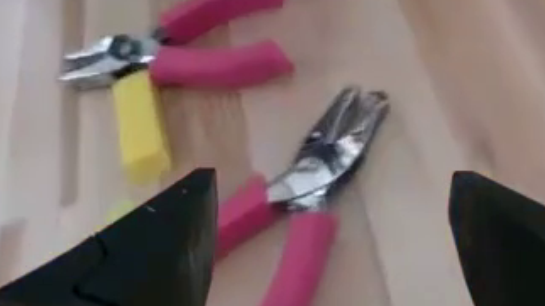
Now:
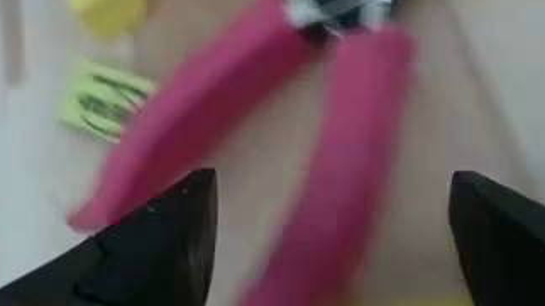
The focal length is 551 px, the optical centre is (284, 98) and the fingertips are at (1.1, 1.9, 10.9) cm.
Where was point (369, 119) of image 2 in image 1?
[307, 263]
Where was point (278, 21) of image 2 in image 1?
[261, 198]
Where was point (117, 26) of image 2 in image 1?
[150, 175]
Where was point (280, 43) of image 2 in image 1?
[260, 210]
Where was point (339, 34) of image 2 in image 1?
[294, 209]
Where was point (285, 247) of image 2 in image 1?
out of view
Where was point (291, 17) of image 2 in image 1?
[268, 195]
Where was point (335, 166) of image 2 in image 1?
[285, 287]
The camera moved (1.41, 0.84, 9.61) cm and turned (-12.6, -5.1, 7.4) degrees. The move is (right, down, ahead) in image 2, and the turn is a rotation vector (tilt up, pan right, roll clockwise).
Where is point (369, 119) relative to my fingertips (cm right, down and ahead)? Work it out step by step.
Same point in image 1: (307, 263)
Lens distortion: small
Without the rotation = (307, 263) rotated by (12.6, 5.1, -7.4) degrees = (367, 131)
Shift in y = 131 - 119 = 12 px
Pixels from centre = 131 - 98 = 33 px
Depth = (focal length * move down - pixels from centre * move ahead) / shift = (551 * 0.84 - 33 * 9.61) / 12 = (462.84 - 317.13) / 12 = 145.71 / 12 = 12.1 cm
Right of the camera = (x - centre x) * depth / focal length = (369 - 284) * 12.1 / 551 = 1.9 cm
Down from the camera = (y - centre y) * depth / focal length = (119 - 98) * 12.1 / 551 = 0.5 cm
From the fingertips = (right, down, depth) - fingertips = (1.9, 0.5, 12.1) - (1.1, 1.9, 10.9) = (0.8, -1.4, 1.2) cm
Is that point where the fingertips would close? no
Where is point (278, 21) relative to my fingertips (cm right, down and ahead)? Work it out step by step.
Same point in image 1: (261, 198)
Lens distortion: small
Without the rotation = (261, 198) rotated by (12.6, 5.1, -7.4) degrees = (315, 75)
Shift in y = 75 - 21 = 54 px
Pixels from centre = 75 - 98 = -23 px
Depth = (focal length * move down - pixels from centre * move ahead) / shift = (551 * 0.84 - (-23) * 9.61) / 54 = (462.84 - (-221.03)) / 54 = 683.87 / 54 = 12.7 cm
Right of the camera = (x - centre x) * depth / focal length = (278 - 284) * 12.7 / 551 = -0.1 cm
Down from the camera = (y - centre y) * depth / focal length = (21 - 98) * 12.7 / 551 = -1.8 cm
From the fingertips = (right, down, depth) - fingertips = (-0.1, -1.8, 12.7) - (1.1, 1.9, 10.9) = (-1.2, -3.7, 1.8) cm
Is that point where the fingertips would close? no
